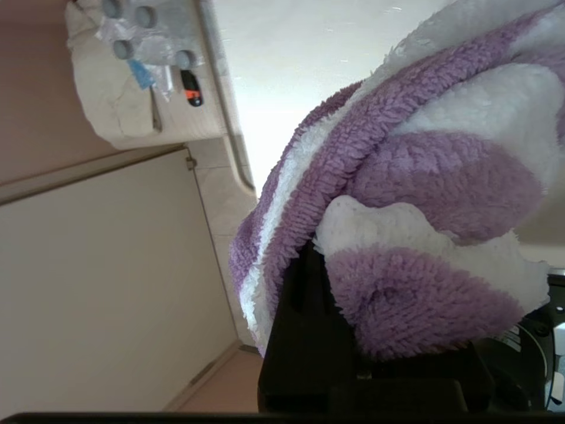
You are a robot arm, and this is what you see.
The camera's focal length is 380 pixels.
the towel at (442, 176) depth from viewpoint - 0.08 m
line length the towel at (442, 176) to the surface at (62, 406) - 1.50 m
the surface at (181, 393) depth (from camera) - 1.60 m
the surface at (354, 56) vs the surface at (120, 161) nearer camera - the surface at (354, 56)
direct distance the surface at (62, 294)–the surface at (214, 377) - 0.78 m
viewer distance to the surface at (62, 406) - 1.25 m
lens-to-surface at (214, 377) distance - 1.73 m
